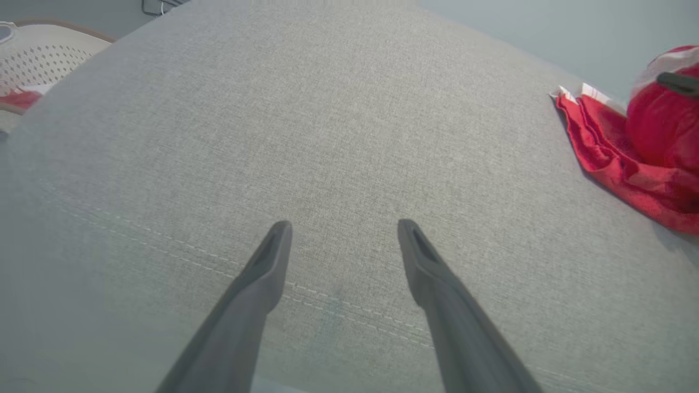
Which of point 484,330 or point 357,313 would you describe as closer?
point 484,330

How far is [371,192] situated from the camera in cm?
17.1

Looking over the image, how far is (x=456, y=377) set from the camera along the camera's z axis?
0.060m

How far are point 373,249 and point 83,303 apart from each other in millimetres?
163

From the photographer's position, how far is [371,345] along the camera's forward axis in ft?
0.484

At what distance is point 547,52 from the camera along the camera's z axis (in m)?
0.647

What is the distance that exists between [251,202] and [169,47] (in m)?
0.156

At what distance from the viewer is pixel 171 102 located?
0.569ft

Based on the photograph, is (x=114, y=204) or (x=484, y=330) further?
(x=114, y=204)

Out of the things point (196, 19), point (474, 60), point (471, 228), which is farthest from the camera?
point (474, 60)

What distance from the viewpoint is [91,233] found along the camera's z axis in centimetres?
13.6

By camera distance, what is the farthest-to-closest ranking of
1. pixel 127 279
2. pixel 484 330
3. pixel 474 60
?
1. pixel 474 60
2. pixel 127 279
3. pixel 484 330

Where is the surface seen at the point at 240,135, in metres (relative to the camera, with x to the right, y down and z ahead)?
(-0.069, -0.048, 0.171)

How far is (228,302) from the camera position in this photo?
0.069 m

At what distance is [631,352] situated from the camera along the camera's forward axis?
16.7 cm

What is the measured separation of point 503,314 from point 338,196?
0.404ft

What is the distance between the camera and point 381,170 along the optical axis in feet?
0.590

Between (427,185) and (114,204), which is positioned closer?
(114,204)

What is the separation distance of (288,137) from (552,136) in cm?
24.0

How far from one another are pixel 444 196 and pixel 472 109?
0.105 m

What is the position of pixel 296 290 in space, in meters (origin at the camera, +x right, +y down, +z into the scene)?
(-0.028, 0.043, 0.144)

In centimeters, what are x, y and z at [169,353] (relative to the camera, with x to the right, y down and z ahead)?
(-10.1, 8.1, 14.8)
